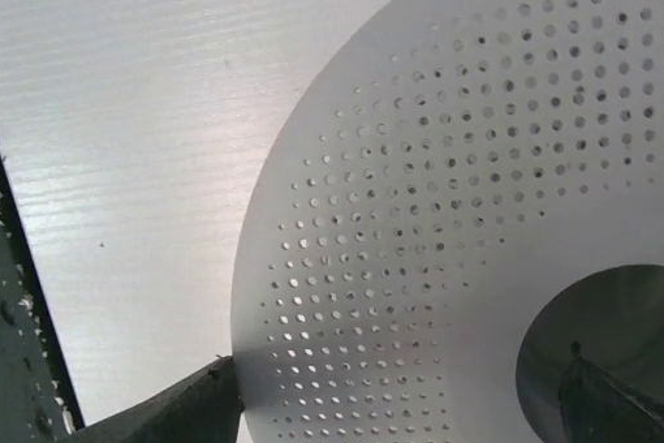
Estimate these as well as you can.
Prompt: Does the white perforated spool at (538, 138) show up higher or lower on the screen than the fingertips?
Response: Higher

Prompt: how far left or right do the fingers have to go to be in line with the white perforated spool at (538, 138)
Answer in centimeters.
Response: Right 2.9 centimetres

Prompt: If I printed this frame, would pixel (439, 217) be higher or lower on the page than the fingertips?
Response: Higher

